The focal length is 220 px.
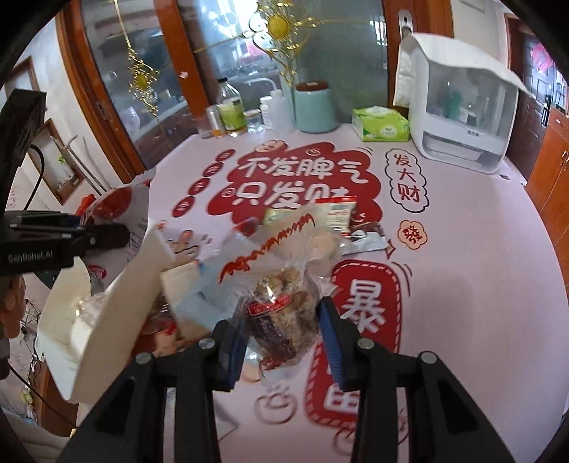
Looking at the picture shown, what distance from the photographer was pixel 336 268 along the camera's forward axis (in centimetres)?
28.1

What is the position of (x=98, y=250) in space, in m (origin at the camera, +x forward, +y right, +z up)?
(0.122, -0.145, -0.004)

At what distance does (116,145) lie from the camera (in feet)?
2.924

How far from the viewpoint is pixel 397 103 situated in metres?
0.428

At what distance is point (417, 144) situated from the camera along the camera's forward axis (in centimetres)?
40.0

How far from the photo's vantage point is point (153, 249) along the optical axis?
0.891 feet

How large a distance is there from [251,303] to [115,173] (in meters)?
1.533

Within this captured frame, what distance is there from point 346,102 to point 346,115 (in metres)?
0.045

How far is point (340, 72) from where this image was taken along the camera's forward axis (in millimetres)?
463

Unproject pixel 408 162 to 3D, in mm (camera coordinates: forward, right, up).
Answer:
(400, 272, 182)

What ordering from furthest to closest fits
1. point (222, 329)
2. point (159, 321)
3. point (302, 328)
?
point (159, 321) > point (302, 328) > point (222, 329)

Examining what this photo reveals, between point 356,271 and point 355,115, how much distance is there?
0.428m

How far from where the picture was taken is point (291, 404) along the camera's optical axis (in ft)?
0.616

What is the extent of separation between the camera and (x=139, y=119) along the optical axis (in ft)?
2.508

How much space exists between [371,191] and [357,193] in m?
0.026

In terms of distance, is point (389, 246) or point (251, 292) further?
point (389, 246)

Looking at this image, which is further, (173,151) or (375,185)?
(173,151)

